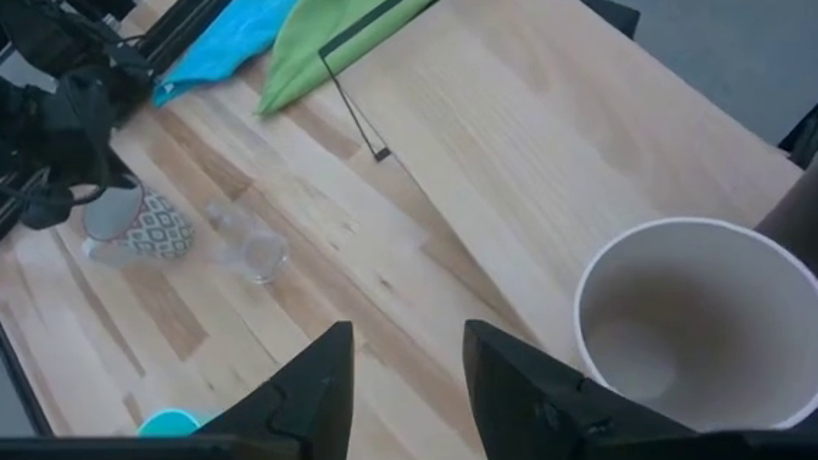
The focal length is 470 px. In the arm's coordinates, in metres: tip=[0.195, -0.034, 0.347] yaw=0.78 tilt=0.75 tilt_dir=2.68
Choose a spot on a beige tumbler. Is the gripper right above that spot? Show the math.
Beige tumbler: pixel (686, 319)
Where the gripper would land: (487, 405)
Gap right in the picture: about 0.112 m
Gap up in the picture: about 0.032 m
Picture right, in the arm's axes = (cos(yaw), sin(yaw)) = (cos(0.78), sin(0.78)) = (0.711, 0.703)
Picture up, in the arm's axes = (-sin(yaw), cos(yaw)) = (-0.703, 0.711)
Move = gap right * picture right + gap up * picture up = 0.112 * (0.711, 0.703) + 0.032 * (-0.703, 0.711) = (0.057, 0.101) m
New position = tip + move = (0.195, -0.034) + (0.057, 0.101) = (0.252, 0.067) m
Distance to move = sqrt(0.057^2 + 0.101^2) = 0.116 m
Lined up (within 0.02 m)? 0.116 >= 0.02, so no
